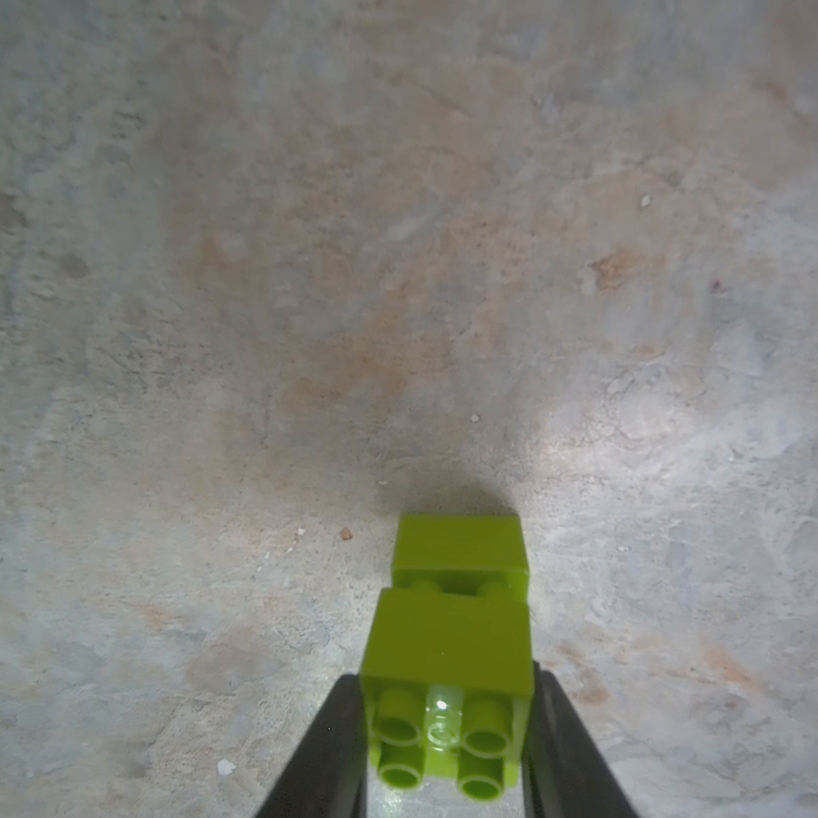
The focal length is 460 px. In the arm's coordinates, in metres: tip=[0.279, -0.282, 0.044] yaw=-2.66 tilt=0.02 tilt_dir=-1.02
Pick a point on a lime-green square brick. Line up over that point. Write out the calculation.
Lime-green square brick: pixel (448, 652)
Going straight down, the gripper lands at: (451, 689)
Offset right in the image ≈ 0.000 m
Offset up in the image ≈ 0.015 m
Image right, in the arm's axes = (cos(yaw), sin(yaw)) = (cos(-2.66), sin(-2.66)) = (-0.886, -0.463)
Image up, in the arm's axes = (-sin(yaw), cos(yaw)) = (0.463, -0.886)
Move = offset right · image right + offset up · image up = 0.000 · (-0.886, -0.463) + 0.015 · (0.463, -0.886) = (0.007, -0.013) m
Target = tip + move = (0.279, -0.282) + (0.007, -0.013) = (0.286, -0.295) m
Length of the move = √(0.007² + (-0.013)²) = 0.015 m
Lined up already (within 0.02 m)? 0.015 < 0.02, so yes
